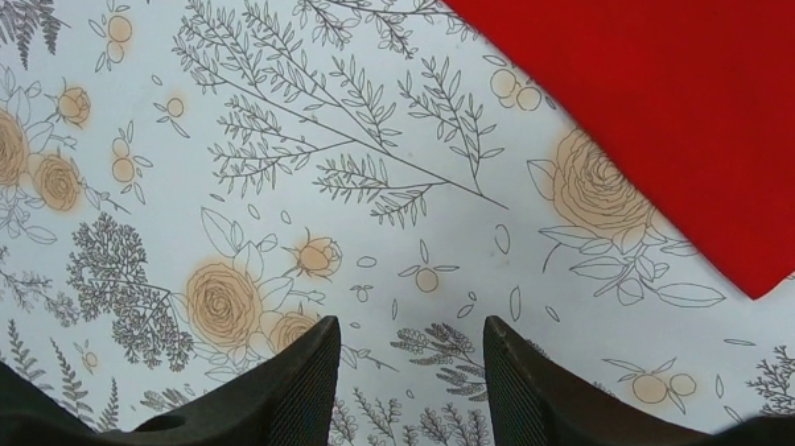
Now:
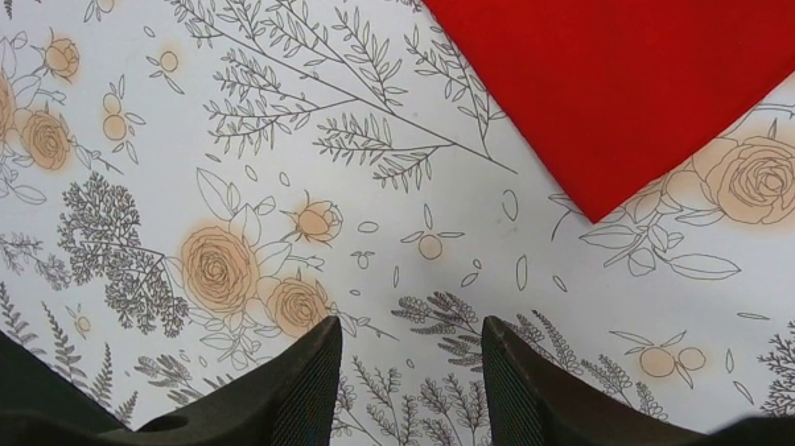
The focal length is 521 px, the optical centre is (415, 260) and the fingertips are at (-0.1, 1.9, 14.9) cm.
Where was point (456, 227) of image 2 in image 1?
[451, 261]
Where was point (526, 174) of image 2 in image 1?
[516, 210]
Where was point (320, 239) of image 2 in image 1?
[320, 274]
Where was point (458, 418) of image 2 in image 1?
out of view
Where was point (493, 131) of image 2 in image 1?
[484, 169]
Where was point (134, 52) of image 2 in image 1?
[142, 99]
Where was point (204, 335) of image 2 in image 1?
[208, 369]
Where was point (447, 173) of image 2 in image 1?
[441, 209]
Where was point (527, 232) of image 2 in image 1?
[519, 265]
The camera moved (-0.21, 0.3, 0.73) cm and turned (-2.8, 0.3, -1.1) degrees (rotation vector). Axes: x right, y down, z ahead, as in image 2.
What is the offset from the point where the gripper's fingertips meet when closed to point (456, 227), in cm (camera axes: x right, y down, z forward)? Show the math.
In image 1: (451, 261)
Lens distortion: small
Without the rotation = (451, 261) rotated by (2.8, -0.3, 1.1) degrees = (449, 236)
Shift in y = 236 − 227 = 9 px, too small to triangulate
Estimated depth ≈ 19.0 cm
Right of the camera = (x − centre x) × depth ÷ focal length = (456 − 415) × 19.0 ÷ 521 = 1.5 cm
Down from the camera = (y − centre y) × depth ÷ focal length = (227 − 260) × 19.0 ÷ 521 = -1.2 cm
From the fingertips = (right, down, depth) − fingertips = (1.5, -1.2, 19.0) − (-0.1, 1.9, 14.9) = (1.6, -3.1, 4.1) cm
Between the fingers? no
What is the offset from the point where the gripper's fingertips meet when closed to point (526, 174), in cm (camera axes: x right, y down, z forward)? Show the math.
In image 1: (516, 210)
Lens distortion: small
Without the rotation = (516, 210) rotated by (2.8, -0.3, 1.1) degrees = (515, 186)
Shift in y = 186 − 174 = 12 px
Pixels from centre = 186 − 260 = -74 px
Depth = (focal length × move down − pixels from centre × move ahead) ÷ shift = (521 × 0.3 − (-74) × 0.73) ÷ 12 = (156.3 − (-54.02)) ÷ 12 = 210.32 ÷ 12 = 17.5 cm
Right of the camera = (x − centre x) × depth ÷ focal length = (526 − 415) × 17.5 ÷ 521 = 3.7 cm
Down from the camera = (y − centre y) × depth ÷ focal length = (174 − 260) × 17.5 ÷ 521 = -2.9 cm
From the fingertips = (right, down, depth) − fingertips = (3.7, -2.9, 17.5) − (-0.1, 1.9, 14.9) = (3.8, -4.8, 2.6) cm
Between the fingers? no
